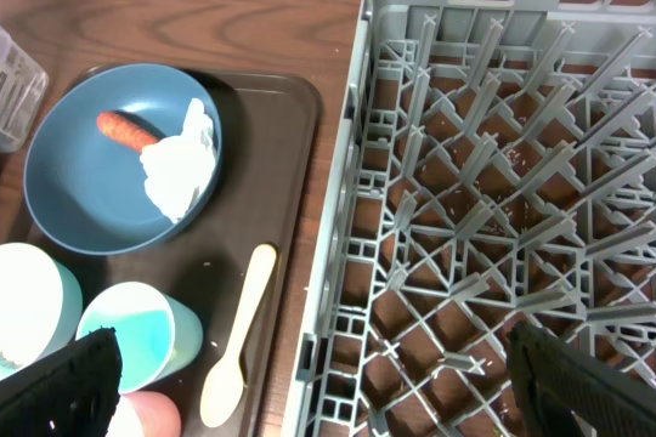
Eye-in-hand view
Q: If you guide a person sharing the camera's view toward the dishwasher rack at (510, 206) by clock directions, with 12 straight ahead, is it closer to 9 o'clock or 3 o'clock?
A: 3 o'clock
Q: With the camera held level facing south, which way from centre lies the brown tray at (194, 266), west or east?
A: East
